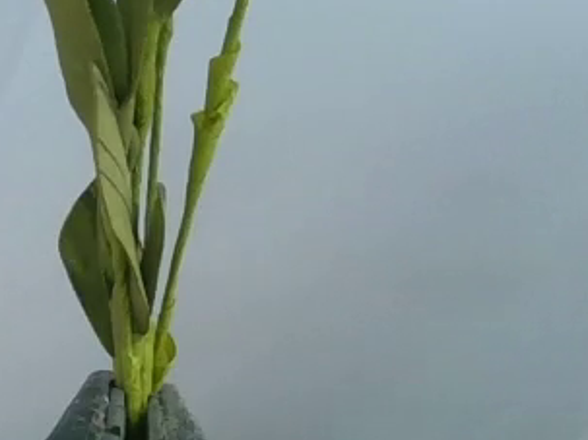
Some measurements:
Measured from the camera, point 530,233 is 25 inches away.
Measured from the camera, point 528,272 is 27 inches away.
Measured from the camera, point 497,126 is 21 inches away.
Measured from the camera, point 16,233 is 17 inches away.
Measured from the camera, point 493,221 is 24 inches away.
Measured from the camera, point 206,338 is 22 inches away.
